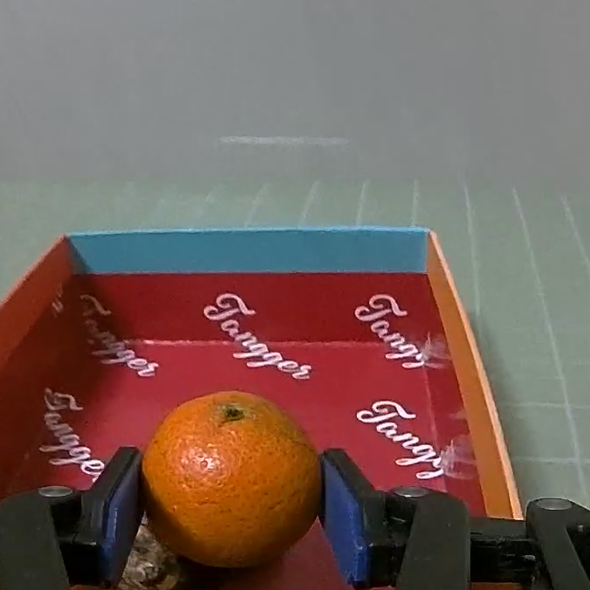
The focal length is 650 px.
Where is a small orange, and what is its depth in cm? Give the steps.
Location: (230, 473)
Edge pixels: (218, 392), (244, 566)
Size in the image = √((244 - 218)² + (566 - 392)²) = 176 px
Actual size ≈ 3.8 cm
Distance = focal length · actual size / size in the image = 650 · 3.8 / 176 = 14.0 cm
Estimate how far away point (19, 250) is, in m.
0.440
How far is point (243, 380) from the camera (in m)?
0.284
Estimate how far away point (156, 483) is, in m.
0.133
